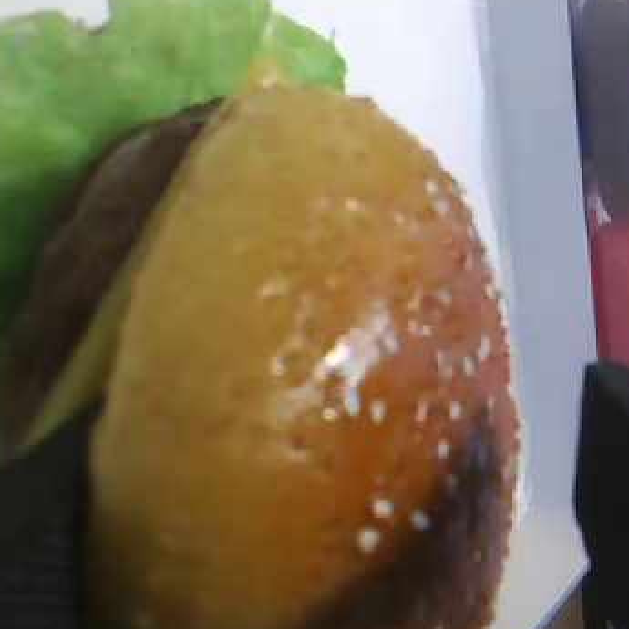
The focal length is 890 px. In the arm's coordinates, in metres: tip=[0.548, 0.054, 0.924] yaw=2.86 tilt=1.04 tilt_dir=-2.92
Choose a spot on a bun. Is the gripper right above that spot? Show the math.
Bun: at (305, 443)
Going straight down, the gripper lands at: (374, 462)
Gap right in the image ≈ -0.030 m
Gap up in the image ≈ 0.008 m
Image right, in the arm's axes = (cos(yaw), sin(yaw)) = (cos(2.86), sin(2.86)) = (-0.961, 0.278)
Image up, in the arm's axes = (-sin(yaw), cos(yaw)) = (-0.278, -0.961)
Move = gap right * image right + gap up * image up = -0.030 * (-0.961, 0.278) + 0.008 * (-0.278, -0.961) = (0.027, -0.016) m
Target = tip + move = (0.548, 0.054) + (0.027, -0.016) = (0.575, 0.038) m
Length of the move = sqrt(0.027^2 + (-0.016)^2) = 0.031 m
Lined up (within 0.02 m)? 0.031 >= 0.02, so no
